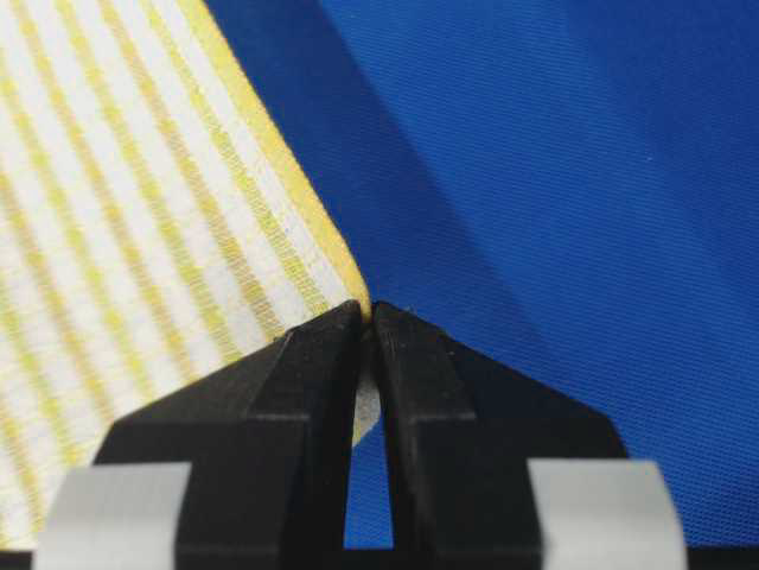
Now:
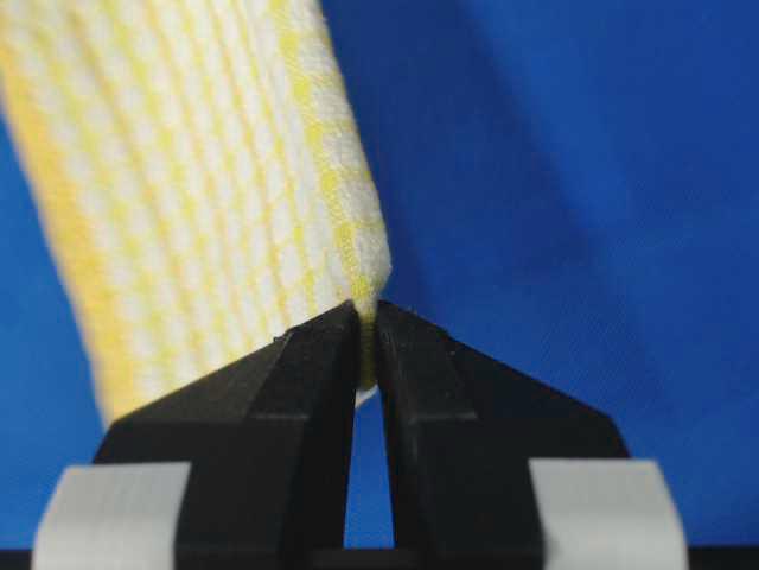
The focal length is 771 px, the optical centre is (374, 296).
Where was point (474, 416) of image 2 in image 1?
on the gripper
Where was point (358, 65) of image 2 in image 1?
out of view
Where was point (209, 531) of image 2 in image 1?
on the gripper
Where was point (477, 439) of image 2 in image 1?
on the gripper
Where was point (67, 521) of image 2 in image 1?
on the gripper
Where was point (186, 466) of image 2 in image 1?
on the gripper
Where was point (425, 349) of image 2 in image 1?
on the gripper
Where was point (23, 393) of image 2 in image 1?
out of view
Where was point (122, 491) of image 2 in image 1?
on the gripper
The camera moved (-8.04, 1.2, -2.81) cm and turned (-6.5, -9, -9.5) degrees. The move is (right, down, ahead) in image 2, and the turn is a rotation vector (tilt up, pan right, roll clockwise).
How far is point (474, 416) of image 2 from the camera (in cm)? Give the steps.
Match in image 1: it moves with the camera, so can't triangulate
Depth by eye ≈ 8.7 cm
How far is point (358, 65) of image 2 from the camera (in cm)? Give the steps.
Match in image 1: out of view, so can't triangulate
Depth by eye ≈ 25.9 cm
